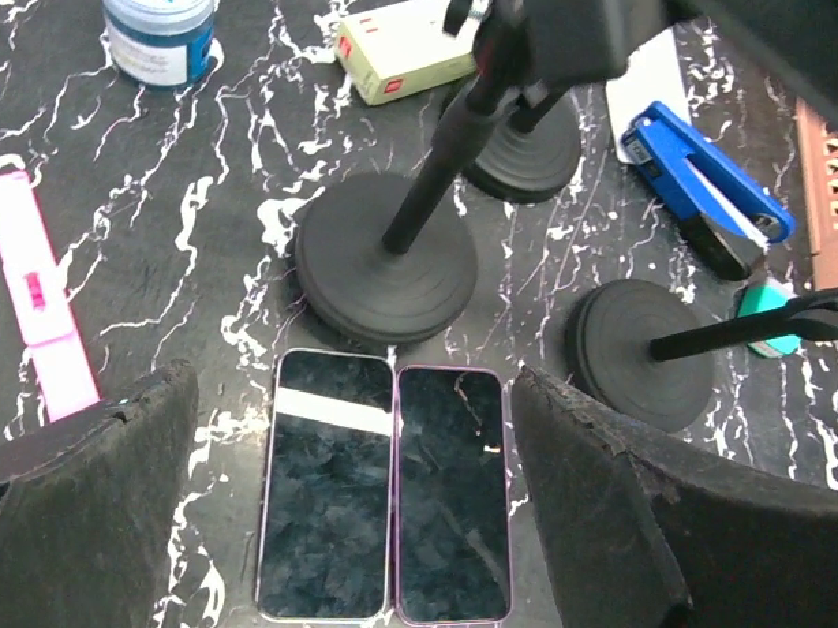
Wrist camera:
- Which side of the blue stapler, left or right from the camera's view, is farther from the phone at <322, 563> for a hand to reach in?
a) right b) left
- a) right
- Suppose a straight sweep across the picture passes the blue stapler and then the phone. Does it end on the left or right side?
a) right b) left
- b) left
- If the stand at <639, 348> were shoved to the right across the picture, would it head toward the middle or the edge?
a) the middle b) the edge
- b) the edge
- For a narrow frame that holds only half the photo, left or right, which half should go in so the part of the stand at <639, 348> is included?
a) left b) right
- b) right
